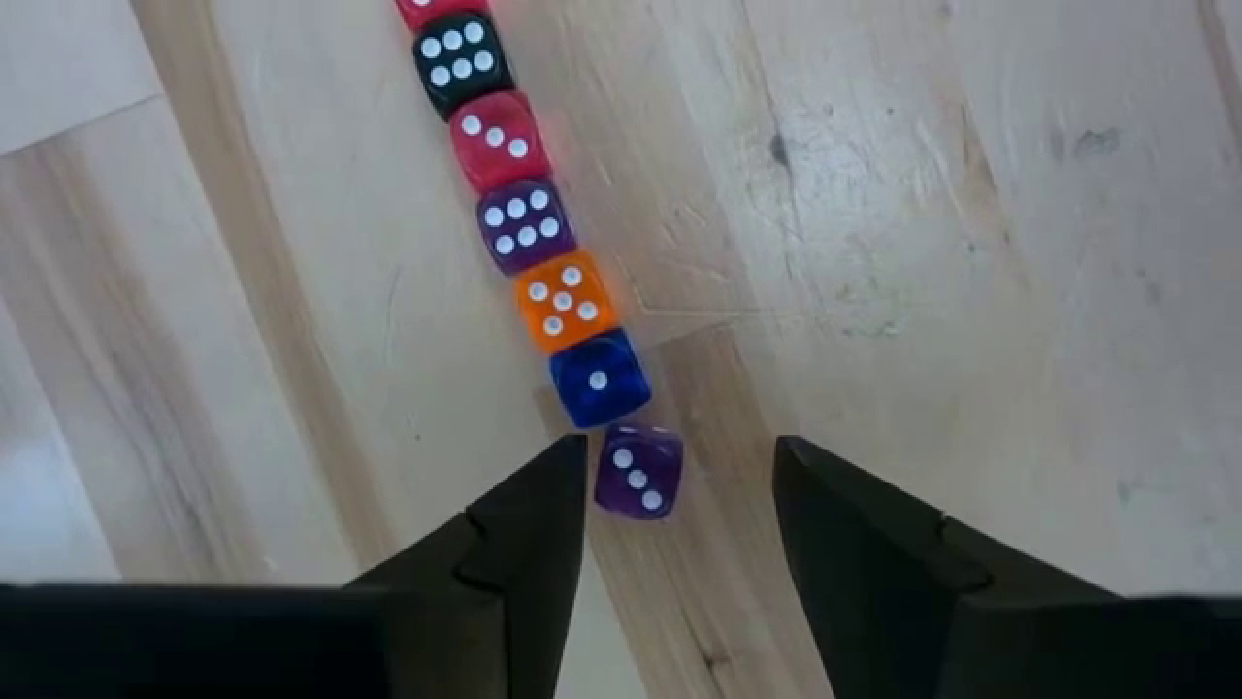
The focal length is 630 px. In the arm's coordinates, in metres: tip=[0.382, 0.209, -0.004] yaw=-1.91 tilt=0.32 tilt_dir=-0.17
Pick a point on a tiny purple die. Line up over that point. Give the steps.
Tiny purple die: at (639, 472)
Spot straight below the gripper: (685, 458)
Error right in the image: about -0.008 m
Error up in the image: about -0.003 m
Image right, in the arm's axes = (cos(yaw), sin(yaw)) = (cos(-1.91), sin(-1.91)) = (-0.333, -0.943)
Image up, in the arm's axes = (-sin(yaw), cos(yaw)) = (0.943, -0.333)
Move = error right * image right + error up * image up = -0.008 * (-0.333, -0.943) + (-0.003) * (0.943, -0.333) = (0.000, 0.009) m
Target = tip + move = (0.382, 0.209) + (0.000, 0.009) = (0.382, 0.218) m
Distance to move = sqrt(0.000^2 + 0.009^2) = 0.009 m
Already lined up (within 0.02 m)? 0.009 < 0.02, so yes
